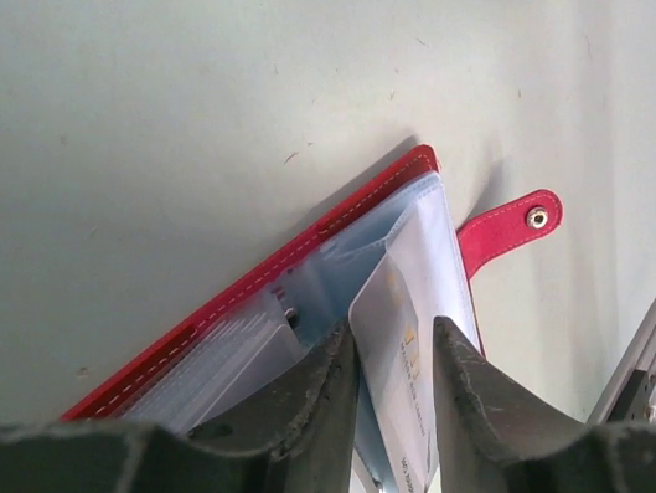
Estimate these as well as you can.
1. Looking at this photo, is point (547, 88) farther from the camera than point (238, 333)? Yes or no?
yes
2. I want the one farther from the camera, point (197, 334) or point (620, 190).
point (620, 190)
3. So how far away from us is point (236, 384) in this picture? No need to be exact.
roughly 117mm
4. How far does the camera sit from point (251, 354)? No need to be exact.
roughly 121mm
5. Along the viewing direction, how far away is point (202, 205)? No need to be exact.
roughly 128mm
